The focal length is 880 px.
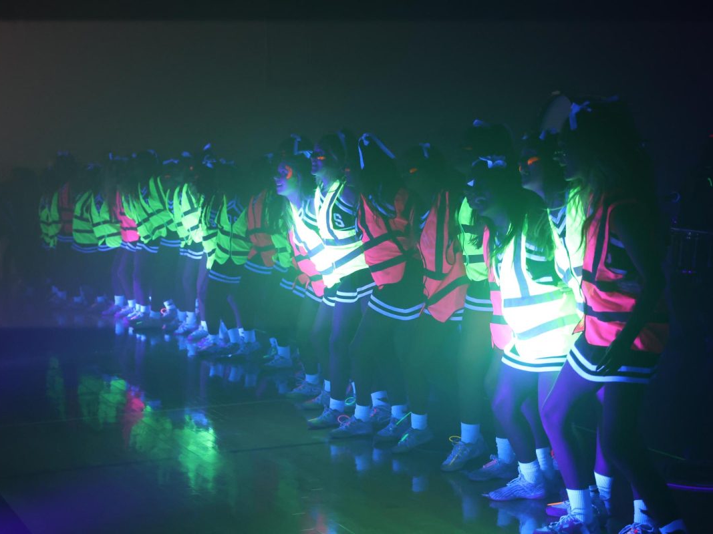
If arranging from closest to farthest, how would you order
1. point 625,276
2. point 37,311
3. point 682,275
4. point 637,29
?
point 625,276, point 637,29, point 682,275, point 37,311

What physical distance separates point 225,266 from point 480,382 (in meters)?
4.34

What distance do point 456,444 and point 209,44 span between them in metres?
8.25

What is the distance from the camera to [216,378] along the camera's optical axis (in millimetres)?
7837

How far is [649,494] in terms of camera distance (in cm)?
349

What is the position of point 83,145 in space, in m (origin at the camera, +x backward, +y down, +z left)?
(-13.54, -1.85, 4.18)

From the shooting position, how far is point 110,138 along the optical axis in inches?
524

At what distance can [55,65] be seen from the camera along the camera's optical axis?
1289 cm

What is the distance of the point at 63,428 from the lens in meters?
6.21

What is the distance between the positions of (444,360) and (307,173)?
2.04m

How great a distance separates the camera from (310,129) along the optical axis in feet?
34.6

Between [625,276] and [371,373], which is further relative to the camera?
[371,373]

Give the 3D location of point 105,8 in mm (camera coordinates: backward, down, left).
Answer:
(-12030, -3516, 3403)

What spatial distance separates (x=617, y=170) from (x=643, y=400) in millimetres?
3799

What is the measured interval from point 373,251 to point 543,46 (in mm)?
2893

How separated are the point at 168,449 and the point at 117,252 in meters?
6.55

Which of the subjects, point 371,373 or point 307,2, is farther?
point 307,2

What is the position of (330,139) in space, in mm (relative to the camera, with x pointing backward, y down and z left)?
(-6106, -878, 180)

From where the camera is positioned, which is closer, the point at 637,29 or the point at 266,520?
the point at 266,520

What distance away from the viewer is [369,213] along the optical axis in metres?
5.68

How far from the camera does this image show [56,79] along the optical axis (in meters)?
13.0

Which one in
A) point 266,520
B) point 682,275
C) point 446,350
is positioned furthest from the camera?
point 682,275

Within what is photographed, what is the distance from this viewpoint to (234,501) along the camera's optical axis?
466cm
